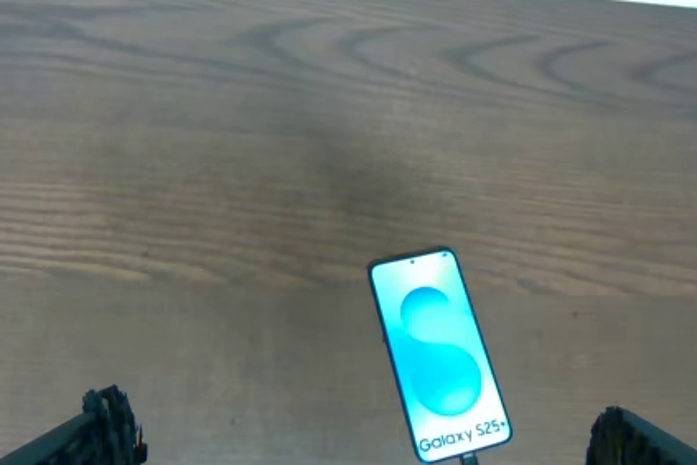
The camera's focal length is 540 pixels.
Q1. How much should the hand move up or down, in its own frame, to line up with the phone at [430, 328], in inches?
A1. down by 6.8 inches

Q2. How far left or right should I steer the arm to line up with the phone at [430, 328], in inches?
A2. right by 2.1 inches

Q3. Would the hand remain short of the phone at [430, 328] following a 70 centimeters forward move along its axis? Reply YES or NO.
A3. NO

